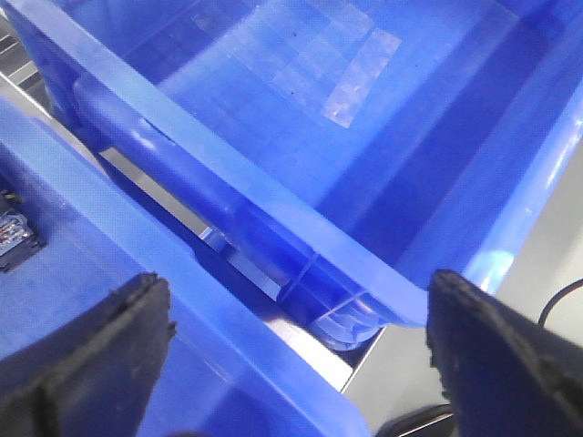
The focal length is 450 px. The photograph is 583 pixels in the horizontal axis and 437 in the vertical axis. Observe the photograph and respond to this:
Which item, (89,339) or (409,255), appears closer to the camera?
(89,339)

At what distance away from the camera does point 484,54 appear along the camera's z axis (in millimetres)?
468

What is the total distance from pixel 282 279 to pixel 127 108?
0.12 metres

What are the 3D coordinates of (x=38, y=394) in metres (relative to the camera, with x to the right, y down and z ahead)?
(-0.035, 0.027, 0.062)

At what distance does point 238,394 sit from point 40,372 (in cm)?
25.4

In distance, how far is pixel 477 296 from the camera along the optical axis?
9.7cm

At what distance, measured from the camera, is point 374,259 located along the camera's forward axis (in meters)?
0.19

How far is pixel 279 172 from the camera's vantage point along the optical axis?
0.38 meters

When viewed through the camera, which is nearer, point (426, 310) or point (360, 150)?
point (426, 310)

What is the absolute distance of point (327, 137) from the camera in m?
0.40

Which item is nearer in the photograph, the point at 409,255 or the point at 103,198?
the point at 103,198

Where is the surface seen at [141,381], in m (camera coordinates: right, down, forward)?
(-0.033, 0.040, 0.099)

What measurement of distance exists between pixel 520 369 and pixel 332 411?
118 mm

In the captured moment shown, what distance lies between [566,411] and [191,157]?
17.2 centimetres

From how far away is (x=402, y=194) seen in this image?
38.6 centimetres

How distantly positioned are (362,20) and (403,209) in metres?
0.21

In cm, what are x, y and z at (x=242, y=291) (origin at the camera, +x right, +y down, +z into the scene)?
(-3.6, 6.6, 32.6)

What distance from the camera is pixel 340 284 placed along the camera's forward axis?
204 millimetres

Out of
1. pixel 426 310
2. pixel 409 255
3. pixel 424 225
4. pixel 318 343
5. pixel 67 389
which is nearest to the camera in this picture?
pixel 67 389

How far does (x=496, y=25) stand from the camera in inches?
19.14

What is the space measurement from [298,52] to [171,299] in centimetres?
30.4

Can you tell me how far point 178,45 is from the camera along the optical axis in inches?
16.23

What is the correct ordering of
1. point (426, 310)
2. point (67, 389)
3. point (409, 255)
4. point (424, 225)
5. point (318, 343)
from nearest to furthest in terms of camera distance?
point (67, 389), point (426, 310), point (318, 343), point (409, 255), point (424, 225)
